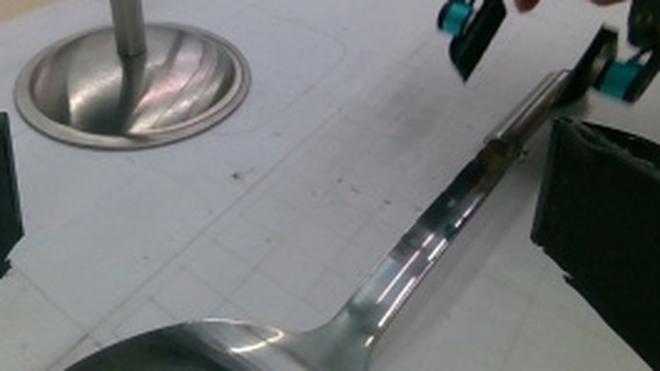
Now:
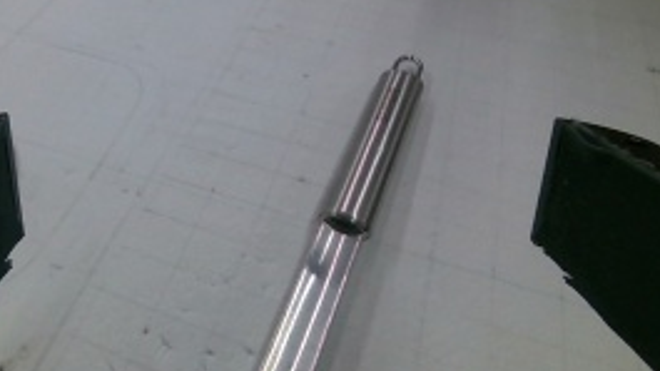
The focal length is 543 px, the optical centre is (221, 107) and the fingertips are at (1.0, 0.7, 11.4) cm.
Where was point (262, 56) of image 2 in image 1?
[444, 51]
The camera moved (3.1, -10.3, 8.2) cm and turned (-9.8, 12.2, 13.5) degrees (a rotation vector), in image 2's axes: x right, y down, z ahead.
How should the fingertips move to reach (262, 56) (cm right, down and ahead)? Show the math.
In image 1: (444, 51)
Lens distortion: small
Corrected for the turn = (444, 51) rotated by (9.8, -12.2, -13.5) degrees = (295, -76)
Disparity in y = -76 - 56 = -132 px
Pixels from centre = -76 - 107 = -183 px
Depth = (focal length × move down - pixels from centre × move ahead) / disparity = (543 × (-10.3) - (-183) × 8.2) / (-132) = (-5592.9 - (-1500.6)) / (-132) = -4092.3 / (-132) = 31.0 cm
Right of the camera = (x - centre x) × depth / focal length = (262 - 221) × 31.0 / 543 = 2.3 cm
Down from the camera = (y - centre y) × depth / focal length = (56 - 107) × 31.0 / 543 = -2.9 cm
Offset = (right, down, depth) - fingertips = (2.3, -2.9, 31.0) - (1.0, 0.7, 11.4) = (1.3, -3.6, 19.6) cm
Is that point where the fingertips would close? no
